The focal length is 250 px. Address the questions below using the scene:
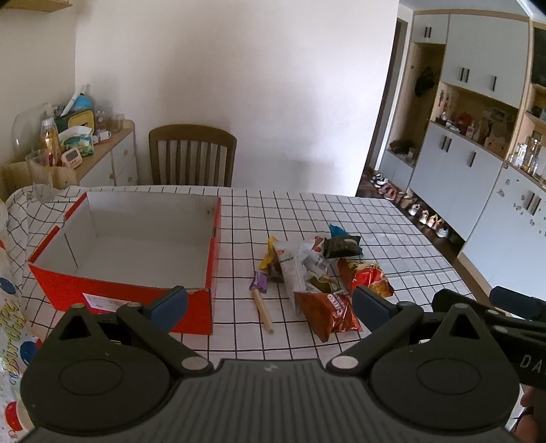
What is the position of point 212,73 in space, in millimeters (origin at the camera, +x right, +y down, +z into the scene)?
(-259, -685, 968)

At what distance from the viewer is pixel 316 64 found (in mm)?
1006

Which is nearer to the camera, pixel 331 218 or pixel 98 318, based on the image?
pixel 98 318

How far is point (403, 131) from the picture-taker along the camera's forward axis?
2.670 meters

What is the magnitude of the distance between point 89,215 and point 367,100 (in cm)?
129.1

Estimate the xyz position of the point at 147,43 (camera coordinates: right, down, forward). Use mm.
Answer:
(-544, -816, 813)

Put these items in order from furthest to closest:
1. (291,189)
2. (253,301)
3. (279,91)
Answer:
(291,189), (279,91), (253,301)

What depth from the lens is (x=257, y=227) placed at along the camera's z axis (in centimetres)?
54.3

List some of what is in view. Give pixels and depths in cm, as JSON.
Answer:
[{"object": "checked tablecloth", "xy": [307, 211], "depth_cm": 62.3}, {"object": "red cardboard box", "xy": [129, 293], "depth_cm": 24.6}]

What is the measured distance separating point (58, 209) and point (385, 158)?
10.277ft

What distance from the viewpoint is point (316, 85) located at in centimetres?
107.0

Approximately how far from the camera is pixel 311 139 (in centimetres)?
123.5

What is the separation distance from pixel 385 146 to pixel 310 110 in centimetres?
210.0

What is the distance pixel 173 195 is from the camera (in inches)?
16.22

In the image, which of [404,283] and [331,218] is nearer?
[404,283]

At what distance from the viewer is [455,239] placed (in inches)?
74.51

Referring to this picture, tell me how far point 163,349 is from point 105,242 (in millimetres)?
463

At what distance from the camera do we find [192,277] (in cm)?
40.1
